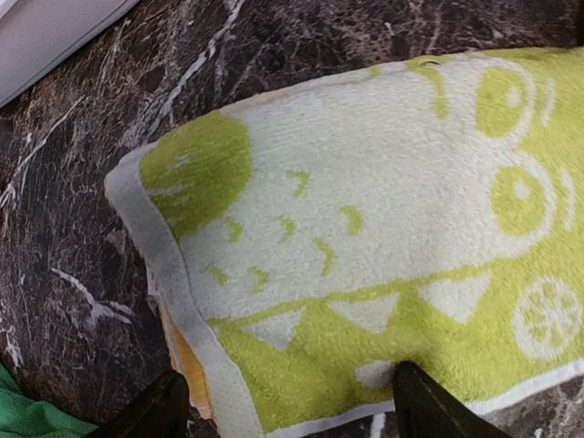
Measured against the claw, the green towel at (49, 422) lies left.
